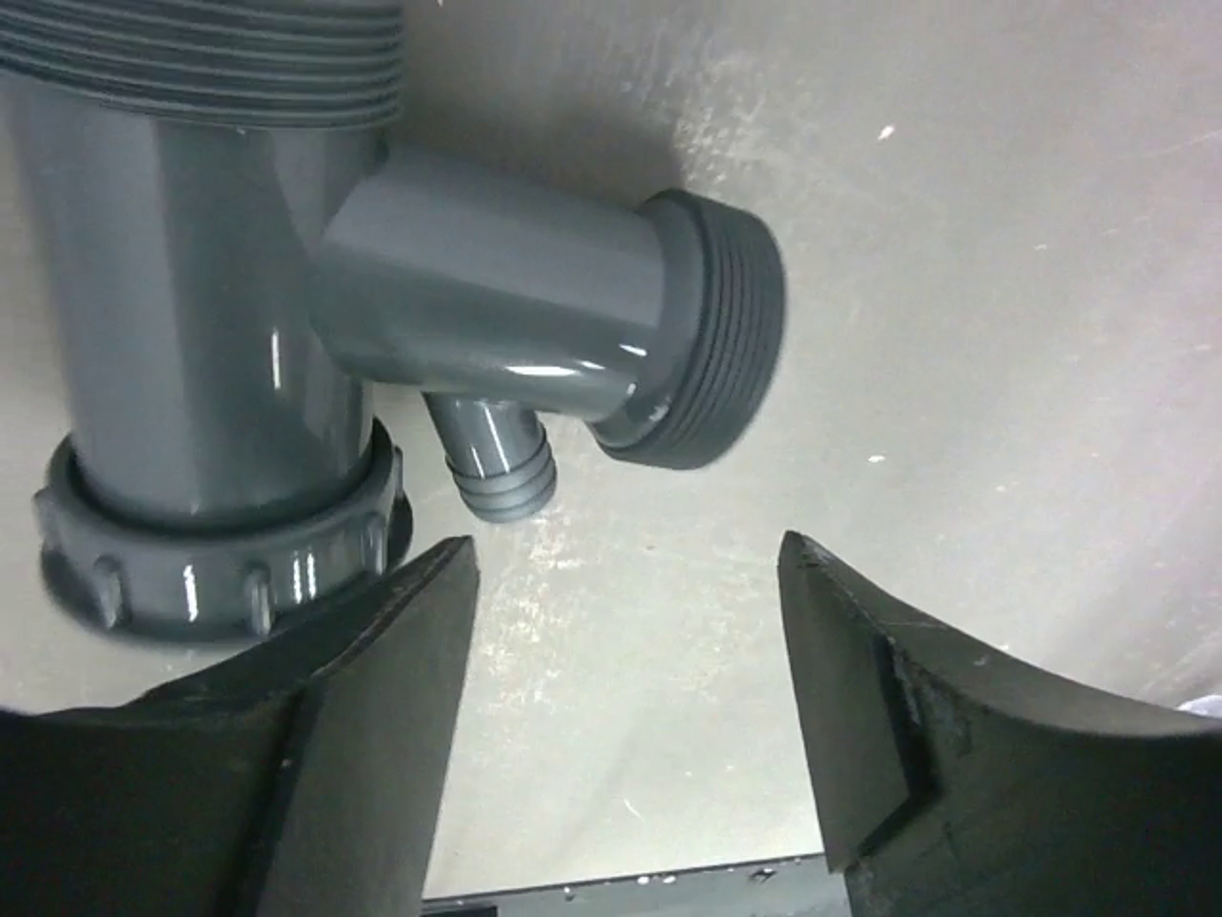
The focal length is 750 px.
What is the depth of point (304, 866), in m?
0.073
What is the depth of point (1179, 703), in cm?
45.7
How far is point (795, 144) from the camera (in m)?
0.173
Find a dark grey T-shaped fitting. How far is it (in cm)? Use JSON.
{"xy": [252, 262], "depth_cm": 10.6}
